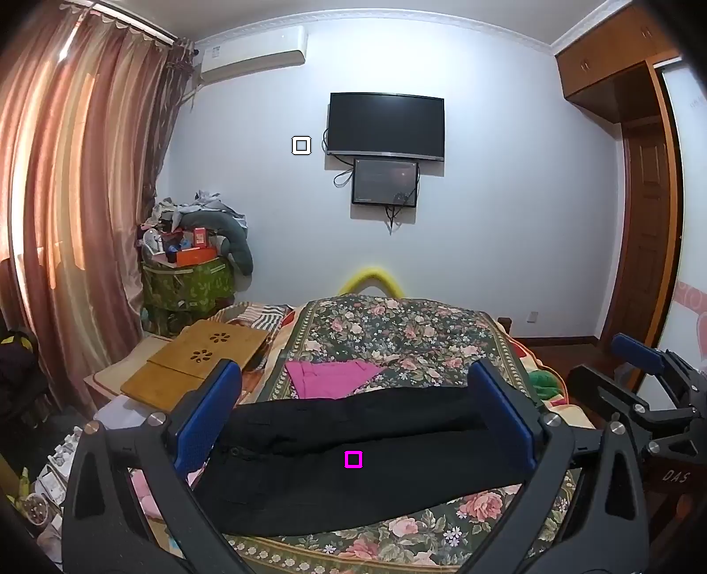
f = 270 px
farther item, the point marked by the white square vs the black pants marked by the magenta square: point marked by the white square
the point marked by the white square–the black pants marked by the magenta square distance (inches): 69.0
